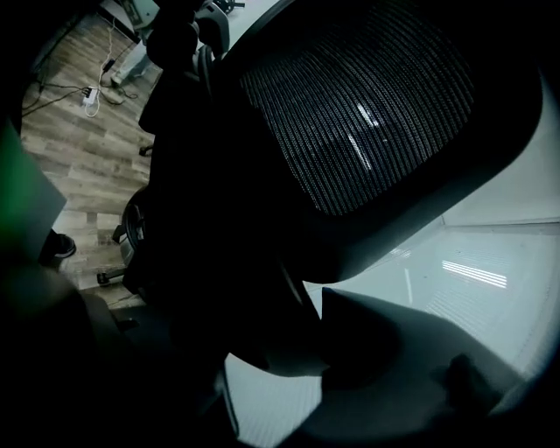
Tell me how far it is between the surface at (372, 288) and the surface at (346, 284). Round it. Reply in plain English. The surface at (372, 288) and the surface at (346, 284) are 24 cm apart.
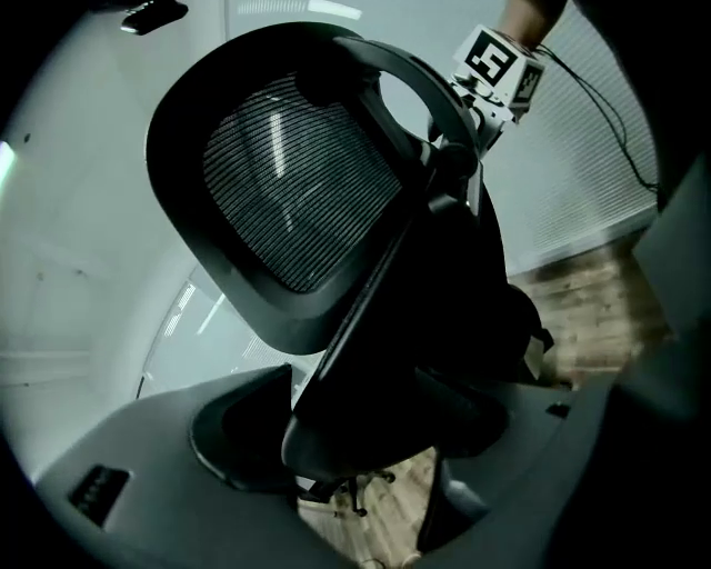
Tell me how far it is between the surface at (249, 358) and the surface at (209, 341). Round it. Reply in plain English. The surface at (249, 358) and the surface at (209, 341) are 45 cm apart.
